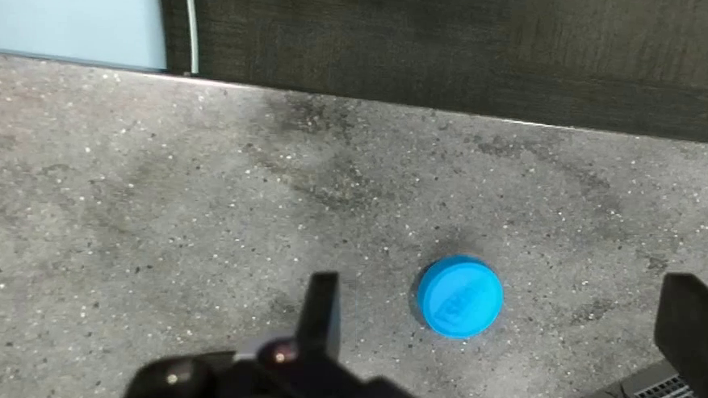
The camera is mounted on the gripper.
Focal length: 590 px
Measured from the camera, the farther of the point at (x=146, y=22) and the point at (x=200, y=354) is the point at (x=146, y=22).
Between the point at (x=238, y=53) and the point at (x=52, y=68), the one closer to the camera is the point at (x=52, y=68).
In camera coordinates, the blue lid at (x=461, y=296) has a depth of 50.8 cm.
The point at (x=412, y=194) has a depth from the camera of 49.6 cm.
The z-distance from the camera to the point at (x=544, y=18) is 138.7 cm.
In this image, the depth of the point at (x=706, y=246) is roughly 55.4 cm.
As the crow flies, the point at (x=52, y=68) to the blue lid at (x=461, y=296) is 36.0 cm.
